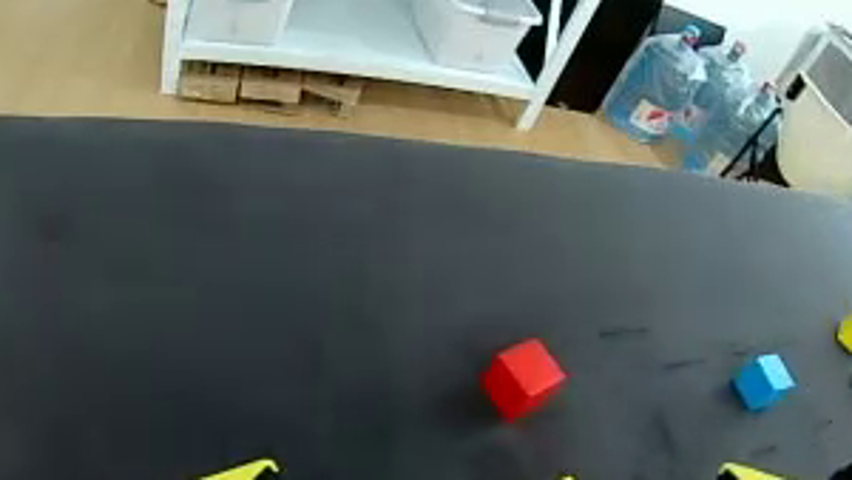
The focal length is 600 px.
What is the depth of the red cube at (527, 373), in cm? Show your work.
Actual size ≈ 3.9 cm
Edge pixels: (492, 396), (552, 358)
Size in pixels = √((552 - 492)² + (396 - 358)²) = 71 px
Depth = focal length × actual size / size in pixels = 600 × 3.9 / 71 = 33.0 cm
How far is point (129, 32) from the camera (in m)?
1.509
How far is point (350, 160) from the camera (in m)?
0.420
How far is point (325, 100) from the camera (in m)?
1.649
